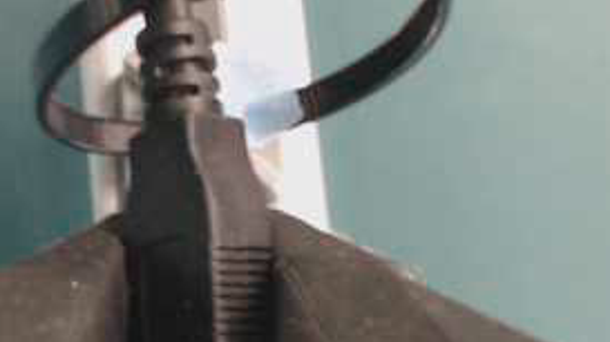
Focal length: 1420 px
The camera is 20.3 centimeters above the table.
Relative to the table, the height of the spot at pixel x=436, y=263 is 0.0 centimeters.
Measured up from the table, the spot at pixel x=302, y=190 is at 3.2 centimeters.
